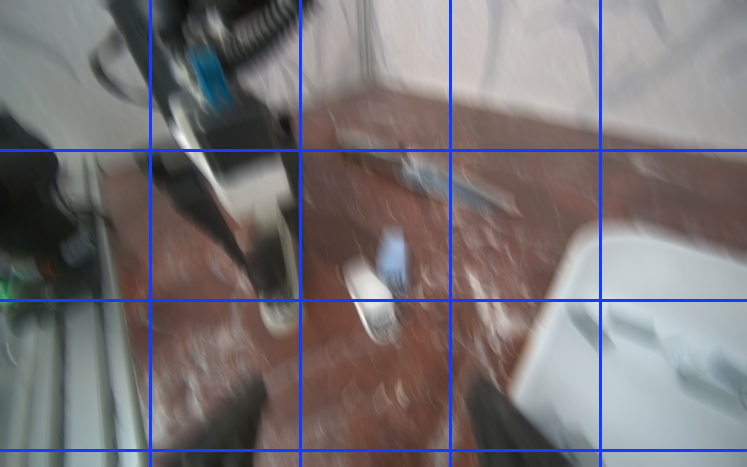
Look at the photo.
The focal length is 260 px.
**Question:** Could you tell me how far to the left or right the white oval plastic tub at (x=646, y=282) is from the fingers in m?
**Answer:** 0.218 metres right

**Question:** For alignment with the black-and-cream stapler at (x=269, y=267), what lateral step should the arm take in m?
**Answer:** 0.072 metres left

